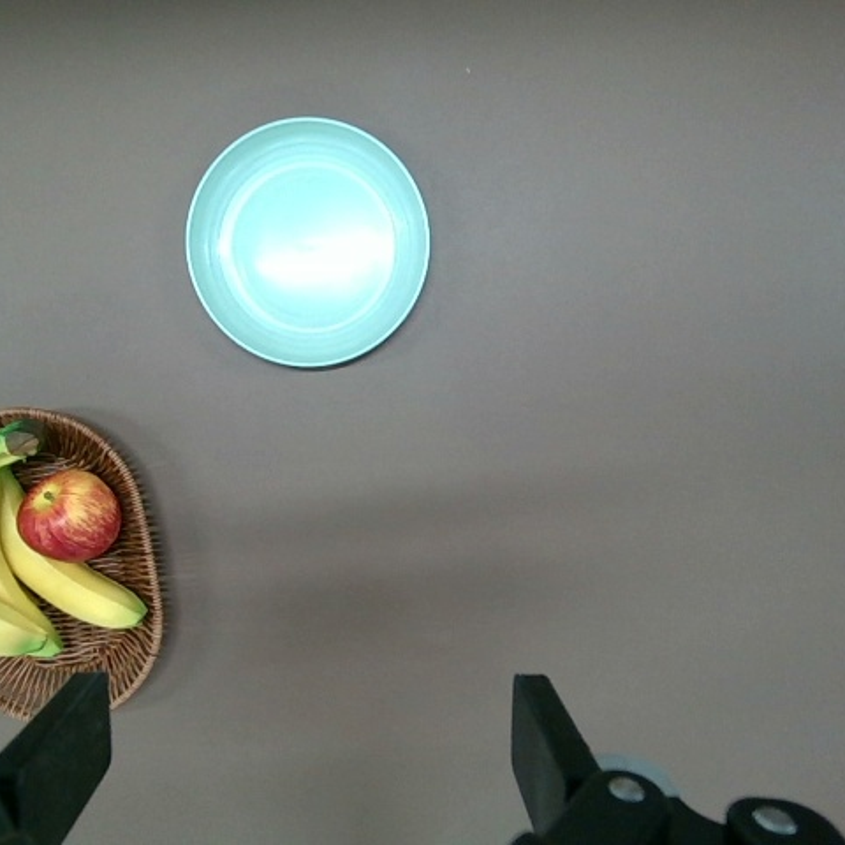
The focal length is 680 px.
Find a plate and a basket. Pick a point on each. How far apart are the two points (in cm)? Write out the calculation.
Plate: pixel (308, 242), depth ≈ 56.8 cm
Basket: pixel (146, 558), depth ≈ 58.2 cm
Gap across the image ≈ 30.1 cm
Depth gap = 58.2 − 56.8 = 1.4 cm
Distance = √(gap across the image² + depth gap²) = √(30.1² + 1.4²) = 30.1 cm
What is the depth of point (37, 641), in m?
0.541
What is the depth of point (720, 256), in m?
0.565
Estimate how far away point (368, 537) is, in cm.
59.8
